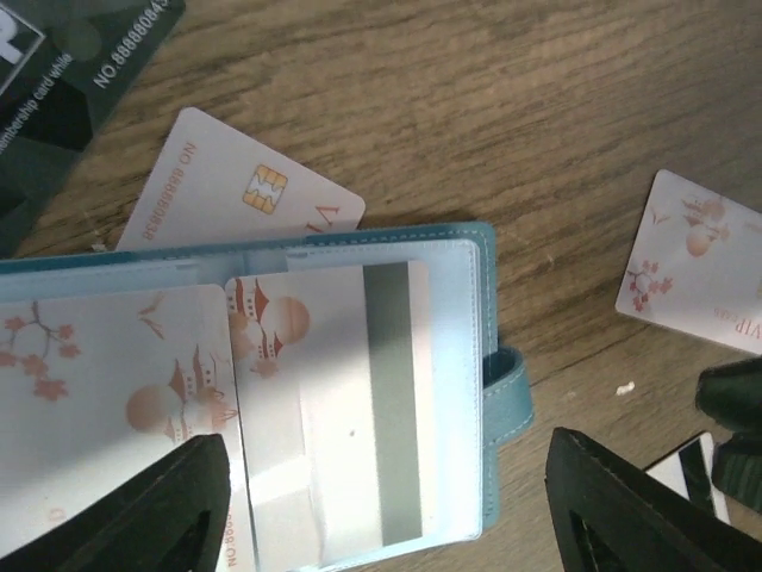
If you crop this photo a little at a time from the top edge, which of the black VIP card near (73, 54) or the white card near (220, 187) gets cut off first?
the black VIP card
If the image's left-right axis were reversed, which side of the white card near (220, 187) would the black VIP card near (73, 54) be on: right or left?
right
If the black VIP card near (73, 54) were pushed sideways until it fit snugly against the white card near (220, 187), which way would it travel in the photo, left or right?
right
